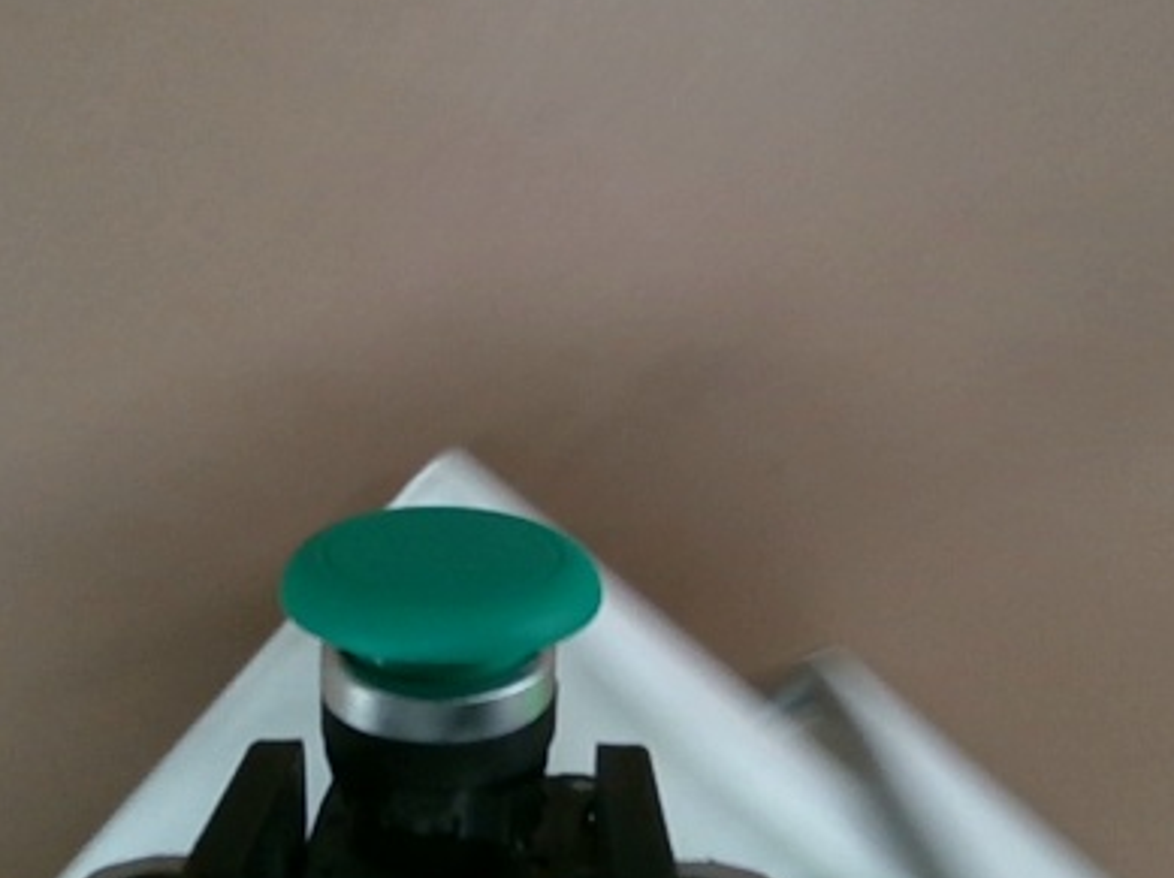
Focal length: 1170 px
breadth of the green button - 4 centimeters
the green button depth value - 15 centimeters
